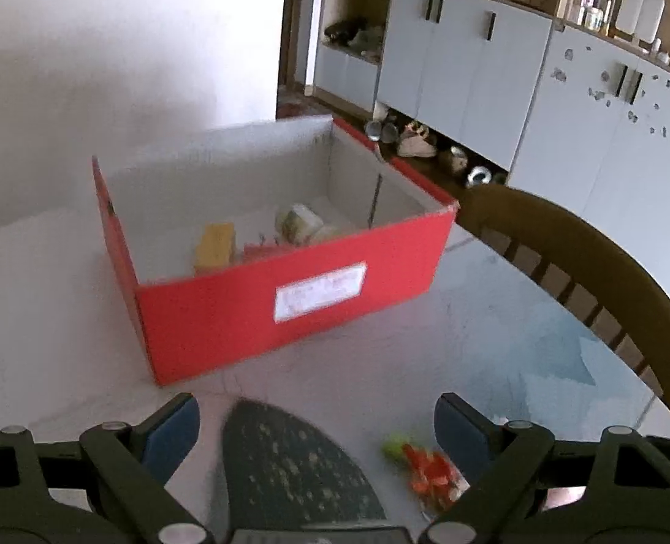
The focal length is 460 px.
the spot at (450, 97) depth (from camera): 219.8 centimetres
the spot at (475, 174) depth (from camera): 223.2 centimetres
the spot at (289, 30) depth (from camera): 282.2 centimetres
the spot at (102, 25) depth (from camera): 88.9 centimetres
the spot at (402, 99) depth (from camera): 247.8 centimetres
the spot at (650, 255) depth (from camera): 161.4 centimetres
